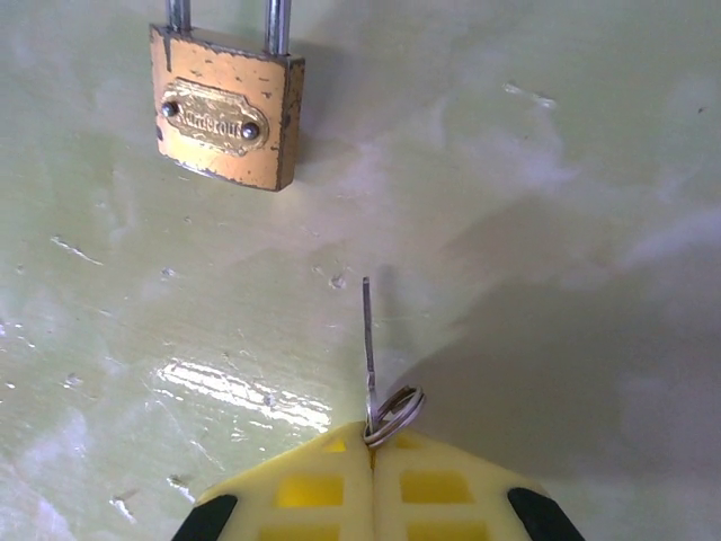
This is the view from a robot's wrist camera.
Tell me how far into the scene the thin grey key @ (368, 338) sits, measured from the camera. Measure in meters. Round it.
About 0.10 m.

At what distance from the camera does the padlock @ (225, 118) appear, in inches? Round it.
About 3 in.

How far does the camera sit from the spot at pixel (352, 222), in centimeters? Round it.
About 10 cm.

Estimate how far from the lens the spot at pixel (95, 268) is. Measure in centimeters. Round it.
About 11 cm.

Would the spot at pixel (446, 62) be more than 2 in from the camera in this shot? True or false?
True.

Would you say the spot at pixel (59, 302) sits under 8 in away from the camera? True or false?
True.

